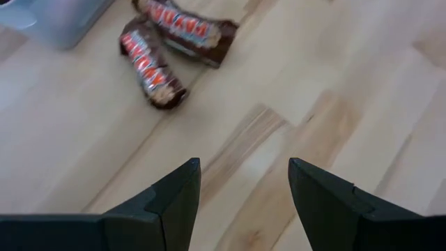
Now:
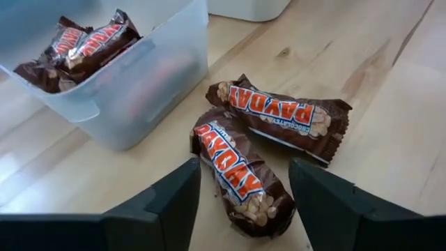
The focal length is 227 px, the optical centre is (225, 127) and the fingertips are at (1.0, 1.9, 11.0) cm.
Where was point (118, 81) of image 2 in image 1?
out of view
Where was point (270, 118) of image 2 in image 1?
[177, 31]
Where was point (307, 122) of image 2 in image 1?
[203, 36]
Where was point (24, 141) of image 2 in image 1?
out of view
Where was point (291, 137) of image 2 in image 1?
[192, 46]
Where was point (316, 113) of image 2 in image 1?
[210, 30]
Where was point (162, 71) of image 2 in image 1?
out of view
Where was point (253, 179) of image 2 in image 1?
[160, 76]
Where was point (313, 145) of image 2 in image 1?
[207, 53]
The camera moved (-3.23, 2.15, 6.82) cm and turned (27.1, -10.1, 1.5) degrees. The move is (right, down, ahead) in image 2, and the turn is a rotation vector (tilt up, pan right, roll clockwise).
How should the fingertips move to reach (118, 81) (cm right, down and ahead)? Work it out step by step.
Match in image 1: out of view, so can't triangulate
Estimated depth ≈ 12.9 cm
Right of the camera = (x - centre x) × depth / focal length = (118 - 225) × 12.9 / 227 = -6.1 cm
Down from the camera = (y - centre y) × depth / focal length = (81 - 127) × 12.9 / 227 = -2.6 cm
Offset = (right, down, depth) - fingertips = (-6.1, -2.6, 12.9) - (1.0, 1.9, 11.0) = (-7.1, -4.5, 1.9) cm
Between the fingers? no
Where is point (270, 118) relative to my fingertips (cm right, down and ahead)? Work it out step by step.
Match in image 1: (177, 31)
Lens distortion: small
With the camera's turn undone = (177, 31) rotated by (-27.1, 10.1, -1.5) degrees = (220, 145)
Parallax in x = 220 - 270 = -50 px
Pixels from centre = 220 - 225 = -5 px
Depth = (focal length × move right - pixels from centre × move ahead) / parallax = (227 × (-3.23) - (-5) × 6.82) / (-50) = (-733.21 - (-34.1)) / (-50) = -699.11 / (-50) = 14.0 cm
Right of the camera = (x - centre x) × depth / focal length = (270 - 225) × 14.0 / 227 = 2.8 cm
Down from the camera = (y - centre y) × depth / focal length = (118 - 127) × 14.0 / 227 = -0.6 cm
Offset = (right, down, depth) - fingertips = (2.8, -0.6, 14.0) - (1.0, 1.9, 11.0) = (1.8, -2.5, 3.0) cm
Between the fingers? no
